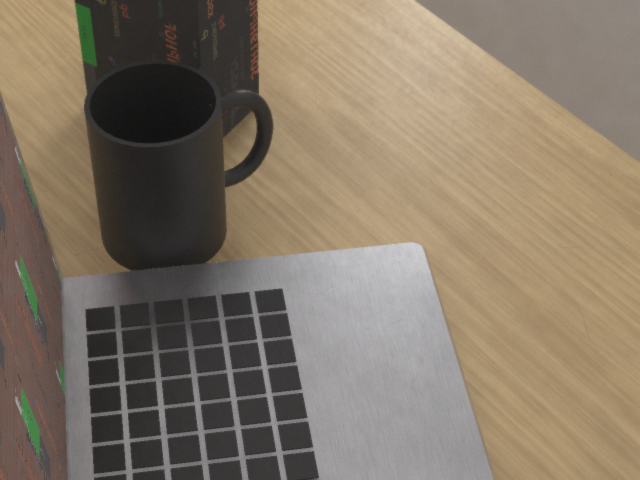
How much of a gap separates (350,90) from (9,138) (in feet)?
0.995

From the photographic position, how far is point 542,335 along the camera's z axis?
0.753 m

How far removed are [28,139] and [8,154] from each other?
0.216 metres

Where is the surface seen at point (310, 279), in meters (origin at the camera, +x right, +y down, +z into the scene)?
(-0.005, 0.023, 0.764)

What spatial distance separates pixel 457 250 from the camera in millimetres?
800

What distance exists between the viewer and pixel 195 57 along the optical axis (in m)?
0.802

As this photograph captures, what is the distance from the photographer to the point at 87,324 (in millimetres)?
735

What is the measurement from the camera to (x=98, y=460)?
0.672 meters

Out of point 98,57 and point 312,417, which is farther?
point 98,57

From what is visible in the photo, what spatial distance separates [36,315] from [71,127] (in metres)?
0.251

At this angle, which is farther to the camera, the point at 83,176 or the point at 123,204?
the point at 83,176

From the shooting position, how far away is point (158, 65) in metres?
0.762

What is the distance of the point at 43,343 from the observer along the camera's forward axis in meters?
0.655

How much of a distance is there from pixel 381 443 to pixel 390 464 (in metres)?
0.014

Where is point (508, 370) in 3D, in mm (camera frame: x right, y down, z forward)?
(104, 72, 735)

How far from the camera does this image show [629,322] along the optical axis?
29.98 inches

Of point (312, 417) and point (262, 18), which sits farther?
point (262, 18)

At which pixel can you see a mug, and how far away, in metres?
(170, 179), 0.729 metres
